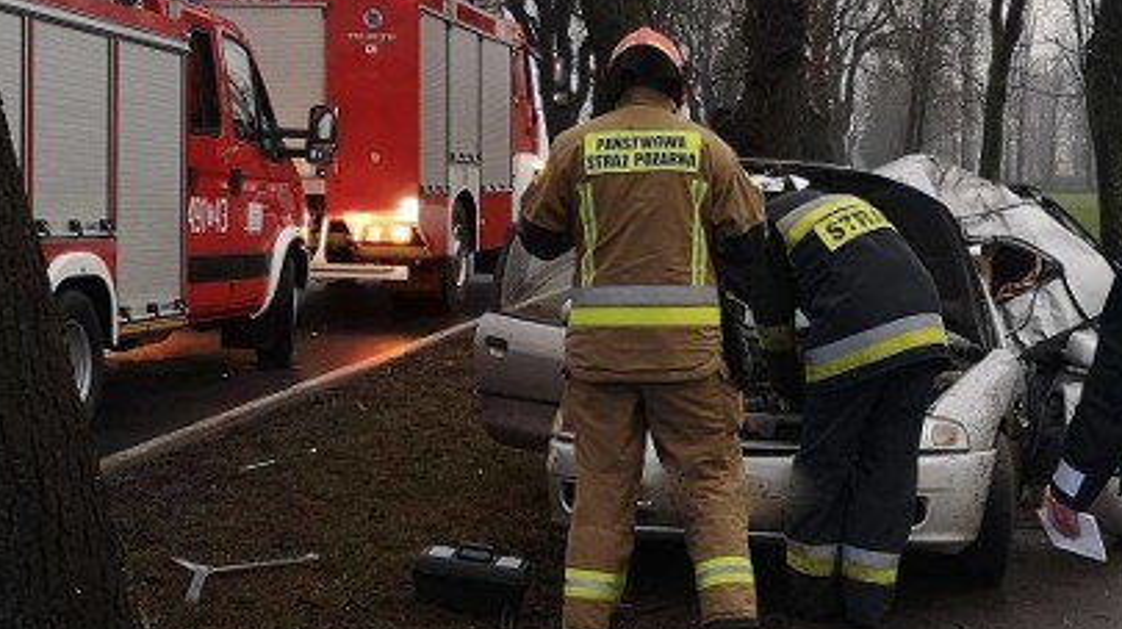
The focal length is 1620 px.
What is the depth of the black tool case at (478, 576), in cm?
530.9
